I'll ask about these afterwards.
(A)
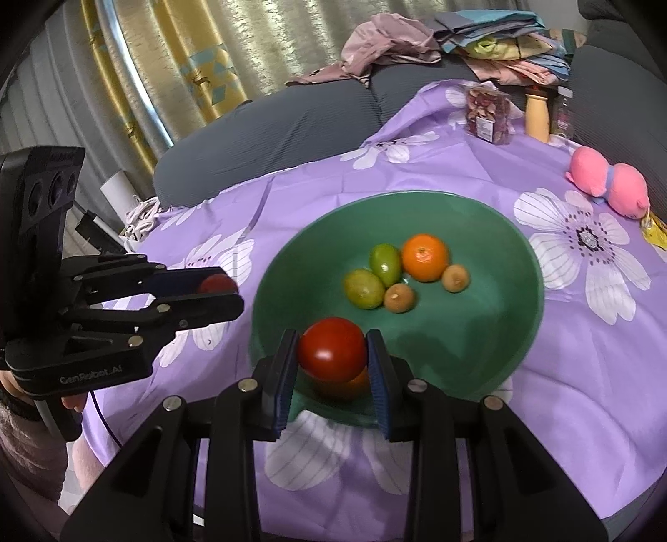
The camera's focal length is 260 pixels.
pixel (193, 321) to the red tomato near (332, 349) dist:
7.3cm.
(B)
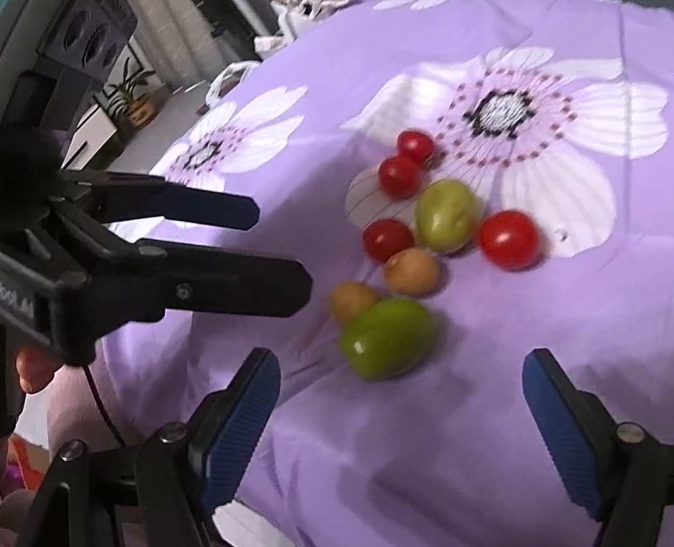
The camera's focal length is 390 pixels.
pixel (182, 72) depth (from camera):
196.4cm.
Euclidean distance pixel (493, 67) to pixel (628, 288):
21.0cm.
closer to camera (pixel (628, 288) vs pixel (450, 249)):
Pixel (628, 288).
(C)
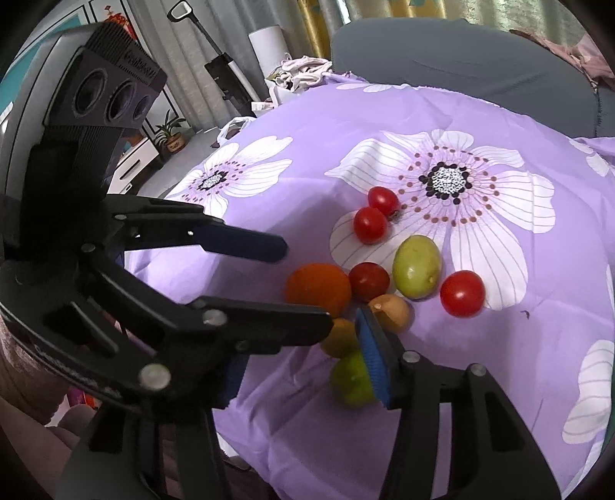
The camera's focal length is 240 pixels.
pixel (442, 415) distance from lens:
9.4cm.
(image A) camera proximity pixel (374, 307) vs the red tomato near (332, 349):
The red tomato near (332, 349).
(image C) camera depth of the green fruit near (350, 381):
10.4cm.
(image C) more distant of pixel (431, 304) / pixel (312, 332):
Pixel (431, 304).
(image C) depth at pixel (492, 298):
12.8cm.
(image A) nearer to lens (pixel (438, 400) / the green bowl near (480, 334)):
Pixel (438, 400).
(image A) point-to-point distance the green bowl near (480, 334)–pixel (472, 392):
10.3cm.
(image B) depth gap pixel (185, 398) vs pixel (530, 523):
13.0cm.
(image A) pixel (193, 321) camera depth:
11.5cm.
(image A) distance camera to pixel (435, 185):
32.4cm.
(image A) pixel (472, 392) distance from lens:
9.3cm.
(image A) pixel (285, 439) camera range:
14.7cm.
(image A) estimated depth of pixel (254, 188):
56.5cm.
